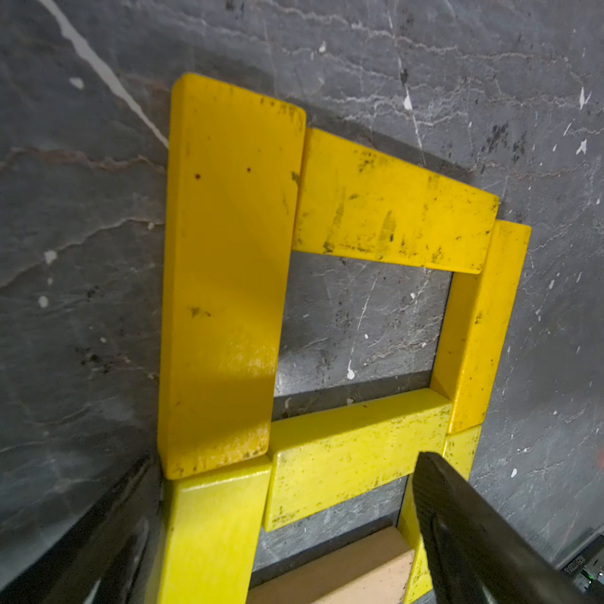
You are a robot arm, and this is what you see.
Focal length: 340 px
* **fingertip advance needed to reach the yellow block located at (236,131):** 2 centimetres.
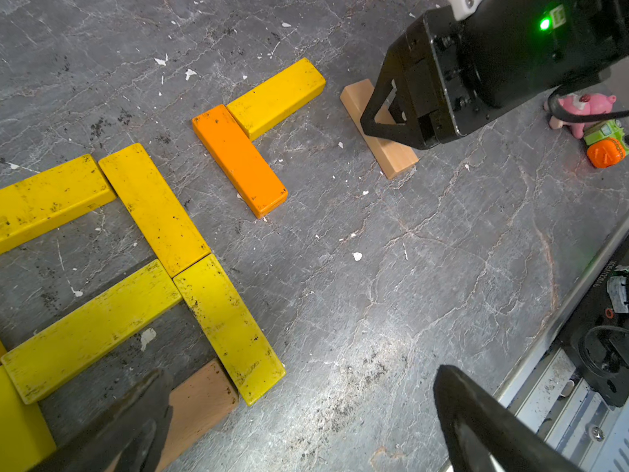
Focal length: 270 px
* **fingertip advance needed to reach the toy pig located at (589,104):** 28 centimetres.
